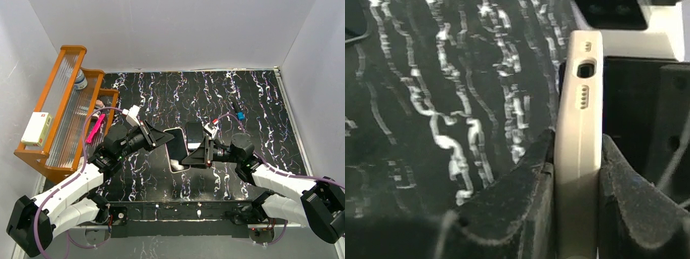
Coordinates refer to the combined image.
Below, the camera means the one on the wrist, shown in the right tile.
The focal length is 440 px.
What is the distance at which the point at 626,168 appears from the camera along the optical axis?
0.347 ft

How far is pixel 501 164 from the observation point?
0.50 meters

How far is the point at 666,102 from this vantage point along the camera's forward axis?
0.23 metres

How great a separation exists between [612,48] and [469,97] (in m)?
0.23

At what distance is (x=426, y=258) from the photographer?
36 mm

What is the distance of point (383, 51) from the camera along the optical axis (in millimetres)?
375

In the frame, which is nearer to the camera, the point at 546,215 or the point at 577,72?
the point at 546,215

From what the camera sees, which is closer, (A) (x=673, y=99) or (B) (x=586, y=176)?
(B) (x=586, y=176)

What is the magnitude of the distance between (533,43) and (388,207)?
304mm

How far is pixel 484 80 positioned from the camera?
0.49 metres

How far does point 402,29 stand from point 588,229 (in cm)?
32.3

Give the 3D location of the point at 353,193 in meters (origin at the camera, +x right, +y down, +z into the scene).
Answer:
(-0.116, 0.045, 0.342)

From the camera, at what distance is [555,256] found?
0.12 metres

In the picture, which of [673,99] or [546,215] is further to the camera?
[673,99]

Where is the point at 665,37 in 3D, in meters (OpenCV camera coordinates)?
(0.086, -0.054, 0.244)

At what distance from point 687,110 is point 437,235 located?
210 mm

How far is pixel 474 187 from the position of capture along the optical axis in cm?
45.5
